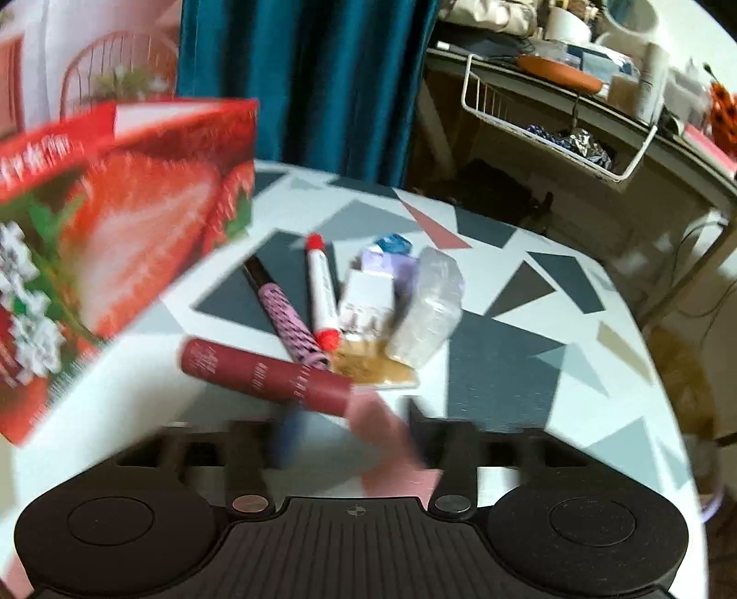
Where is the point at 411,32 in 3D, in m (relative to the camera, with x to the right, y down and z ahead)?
(0.112, -0.547, 0.474)

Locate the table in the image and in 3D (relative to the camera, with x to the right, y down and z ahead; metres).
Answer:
(530, 369), at (0.143, 0.037, 0.249)

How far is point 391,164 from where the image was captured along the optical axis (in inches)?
26.73

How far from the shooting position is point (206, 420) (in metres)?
0.178

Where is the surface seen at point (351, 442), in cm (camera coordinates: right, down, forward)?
(0.0, 6.7, 18.5)

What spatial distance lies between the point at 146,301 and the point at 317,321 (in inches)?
5.25

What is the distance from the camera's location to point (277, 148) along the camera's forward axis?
543mm

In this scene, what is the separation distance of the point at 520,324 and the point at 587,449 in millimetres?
133

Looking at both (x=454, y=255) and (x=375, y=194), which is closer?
(x=454, y=255)

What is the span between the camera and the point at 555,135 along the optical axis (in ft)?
1.518

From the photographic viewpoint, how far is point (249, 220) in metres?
0.342

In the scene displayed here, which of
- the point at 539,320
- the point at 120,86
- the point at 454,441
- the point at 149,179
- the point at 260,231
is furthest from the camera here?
the point at 120,86

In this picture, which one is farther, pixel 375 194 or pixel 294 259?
pixel 375 194

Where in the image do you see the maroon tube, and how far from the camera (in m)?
(267, 371), 0.184 m

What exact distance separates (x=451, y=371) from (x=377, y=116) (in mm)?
552

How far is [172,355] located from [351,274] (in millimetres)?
143

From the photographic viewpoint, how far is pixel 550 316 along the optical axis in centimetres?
31.2

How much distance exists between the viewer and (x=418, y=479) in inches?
6.71

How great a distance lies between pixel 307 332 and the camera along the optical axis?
0.226m
